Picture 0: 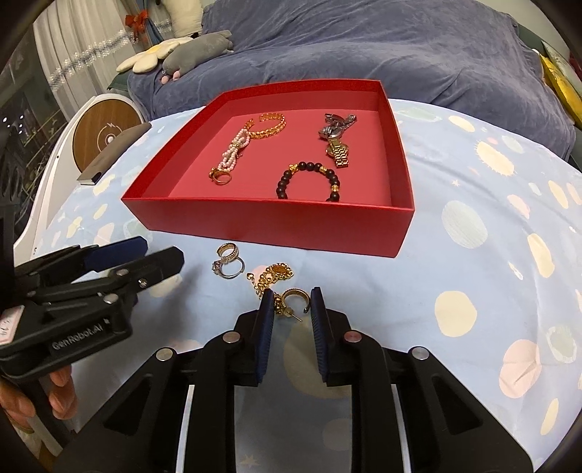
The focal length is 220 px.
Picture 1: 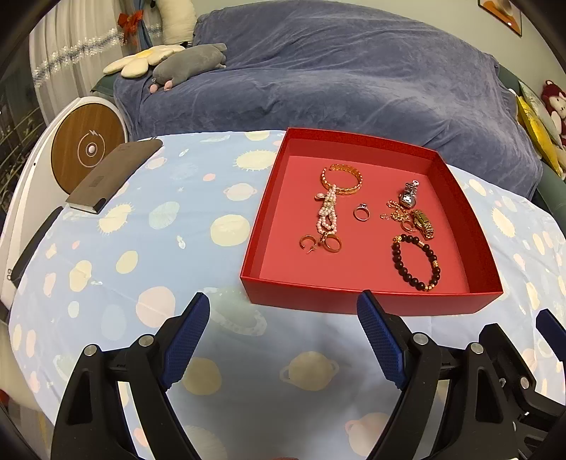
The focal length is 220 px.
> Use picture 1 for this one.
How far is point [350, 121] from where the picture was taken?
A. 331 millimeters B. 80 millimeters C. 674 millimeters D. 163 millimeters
C.
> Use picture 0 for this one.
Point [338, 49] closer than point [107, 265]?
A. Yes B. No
B.
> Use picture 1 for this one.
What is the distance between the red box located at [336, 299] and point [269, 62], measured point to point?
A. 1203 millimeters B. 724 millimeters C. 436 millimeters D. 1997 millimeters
A.
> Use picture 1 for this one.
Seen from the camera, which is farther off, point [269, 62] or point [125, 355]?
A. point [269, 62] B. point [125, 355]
A.
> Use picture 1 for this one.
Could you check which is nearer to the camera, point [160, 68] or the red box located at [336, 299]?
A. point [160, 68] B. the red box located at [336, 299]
B.
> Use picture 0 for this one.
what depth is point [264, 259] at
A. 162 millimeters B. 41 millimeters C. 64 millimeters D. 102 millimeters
A.
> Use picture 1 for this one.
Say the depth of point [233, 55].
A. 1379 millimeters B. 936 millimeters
B.
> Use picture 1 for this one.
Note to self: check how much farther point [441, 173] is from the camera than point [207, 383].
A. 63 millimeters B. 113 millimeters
B.
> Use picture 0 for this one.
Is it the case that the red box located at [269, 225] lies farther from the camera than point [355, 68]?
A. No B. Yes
A.
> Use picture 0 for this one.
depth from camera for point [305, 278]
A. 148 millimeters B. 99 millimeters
A.
